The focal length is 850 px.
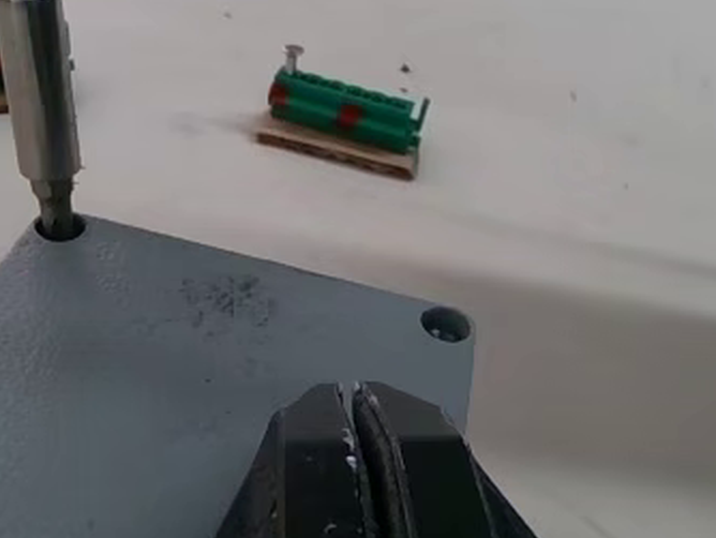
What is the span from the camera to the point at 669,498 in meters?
0.18

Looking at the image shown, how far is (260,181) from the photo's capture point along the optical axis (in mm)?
247

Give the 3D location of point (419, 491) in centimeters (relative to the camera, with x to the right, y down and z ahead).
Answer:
(0.5, 1.9, 7.2)

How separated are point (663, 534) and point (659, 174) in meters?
0.15

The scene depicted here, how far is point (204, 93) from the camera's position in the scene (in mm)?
278

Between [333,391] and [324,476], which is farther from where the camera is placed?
[333,391]

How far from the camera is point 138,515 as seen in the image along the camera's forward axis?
0.09 meters

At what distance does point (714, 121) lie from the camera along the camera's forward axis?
0.33m

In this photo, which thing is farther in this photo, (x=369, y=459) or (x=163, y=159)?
(x=163, y=159)

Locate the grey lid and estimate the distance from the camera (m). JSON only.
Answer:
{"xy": [118, 408], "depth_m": 0.106}

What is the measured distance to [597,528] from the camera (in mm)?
175

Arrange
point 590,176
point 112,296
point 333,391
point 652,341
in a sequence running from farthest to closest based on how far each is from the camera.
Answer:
point 590,176 → point 652,341 → point 112,296 → point 333,391

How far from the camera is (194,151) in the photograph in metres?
0.25

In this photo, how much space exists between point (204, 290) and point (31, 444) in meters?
0.04

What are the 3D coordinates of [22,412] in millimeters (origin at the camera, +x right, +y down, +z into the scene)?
(-42, 18, 102)

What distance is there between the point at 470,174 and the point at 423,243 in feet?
0.14

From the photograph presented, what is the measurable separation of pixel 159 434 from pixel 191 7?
0.824 ft

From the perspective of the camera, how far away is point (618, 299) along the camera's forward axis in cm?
23.7
